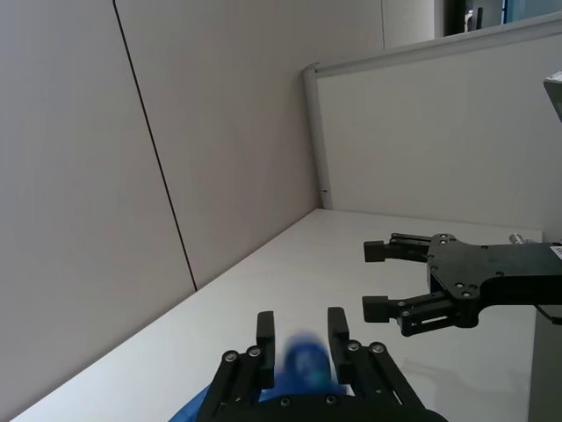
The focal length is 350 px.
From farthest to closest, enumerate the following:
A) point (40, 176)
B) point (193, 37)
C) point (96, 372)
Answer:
point (193, 37), point (96, 372), point (40, 176)

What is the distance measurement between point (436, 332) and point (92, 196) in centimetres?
48.6

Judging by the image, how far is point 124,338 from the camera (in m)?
0.514

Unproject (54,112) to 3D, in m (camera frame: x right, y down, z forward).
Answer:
(-0.280, -0.115, 0.422)

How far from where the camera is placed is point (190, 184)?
1.949ft

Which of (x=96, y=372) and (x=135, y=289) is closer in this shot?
(x=96, y=372)

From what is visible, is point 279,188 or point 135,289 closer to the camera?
point 135,289

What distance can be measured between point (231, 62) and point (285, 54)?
0.161m

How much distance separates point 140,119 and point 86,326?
30.2 cm

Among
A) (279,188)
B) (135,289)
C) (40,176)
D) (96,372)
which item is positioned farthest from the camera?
(279,188)

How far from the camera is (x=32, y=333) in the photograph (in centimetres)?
41.2

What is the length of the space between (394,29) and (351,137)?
0.602 meters

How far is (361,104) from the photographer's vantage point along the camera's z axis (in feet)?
2.396

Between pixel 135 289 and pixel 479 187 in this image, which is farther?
pixel 479 187

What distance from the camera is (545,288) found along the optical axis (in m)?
0.219

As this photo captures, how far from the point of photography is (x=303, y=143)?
83.0 centimetres

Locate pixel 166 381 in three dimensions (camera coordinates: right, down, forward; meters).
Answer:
(-0.145, 0.220, 0.429)

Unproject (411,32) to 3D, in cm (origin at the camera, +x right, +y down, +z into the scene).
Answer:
(46.9, -63.1, 124.8)

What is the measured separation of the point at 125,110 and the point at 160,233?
193 mm

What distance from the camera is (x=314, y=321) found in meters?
0.498

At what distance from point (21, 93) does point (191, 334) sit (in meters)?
0.379

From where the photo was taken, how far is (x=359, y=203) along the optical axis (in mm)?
823

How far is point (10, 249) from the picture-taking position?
0.390m
